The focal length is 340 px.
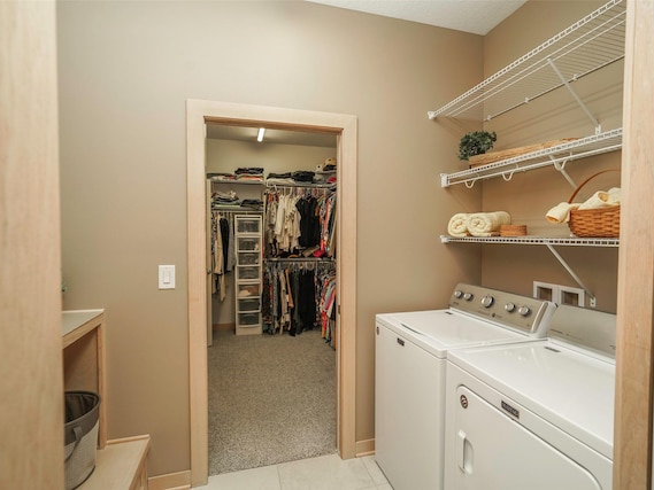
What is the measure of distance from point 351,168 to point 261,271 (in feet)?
9.82

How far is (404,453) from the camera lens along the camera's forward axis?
5.42ft

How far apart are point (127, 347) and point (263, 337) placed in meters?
2.84

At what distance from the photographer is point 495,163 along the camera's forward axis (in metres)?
1.78

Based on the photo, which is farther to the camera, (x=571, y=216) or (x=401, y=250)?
(x=401, y=250)

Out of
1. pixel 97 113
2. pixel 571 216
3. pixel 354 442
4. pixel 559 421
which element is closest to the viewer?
pixel 559 421

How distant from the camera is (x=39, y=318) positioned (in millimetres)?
385

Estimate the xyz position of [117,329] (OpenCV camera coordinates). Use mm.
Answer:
(-1059, 433, 1765)

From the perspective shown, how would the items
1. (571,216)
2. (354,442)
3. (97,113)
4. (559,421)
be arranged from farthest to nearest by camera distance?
(354,442)
(97,113)
(571,216)
(559,421)

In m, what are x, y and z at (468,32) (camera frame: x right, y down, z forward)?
(0.95, -1.42, 2.22)

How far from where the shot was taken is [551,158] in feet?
5.05

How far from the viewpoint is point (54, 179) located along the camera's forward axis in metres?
0.41

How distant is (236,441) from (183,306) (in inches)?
42.3

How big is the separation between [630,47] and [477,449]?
1217 mm

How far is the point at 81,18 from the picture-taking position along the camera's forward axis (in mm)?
1674

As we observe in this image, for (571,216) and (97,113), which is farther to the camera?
(97,113)

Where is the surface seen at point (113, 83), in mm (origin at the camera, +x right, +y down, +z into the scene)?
(-1051, -801, 1716)

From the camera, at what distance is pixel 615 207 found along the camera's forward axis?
1144 millimetres

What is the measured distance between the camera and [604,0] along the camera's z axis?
4.80 ft

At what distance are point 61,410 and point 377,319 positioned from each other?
1.68 meters

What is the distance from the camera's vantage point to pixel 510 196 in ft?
6.70

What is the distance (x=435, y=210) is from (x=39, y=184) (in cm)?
209

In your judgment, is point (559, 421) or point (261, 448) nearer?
point (559, 421)
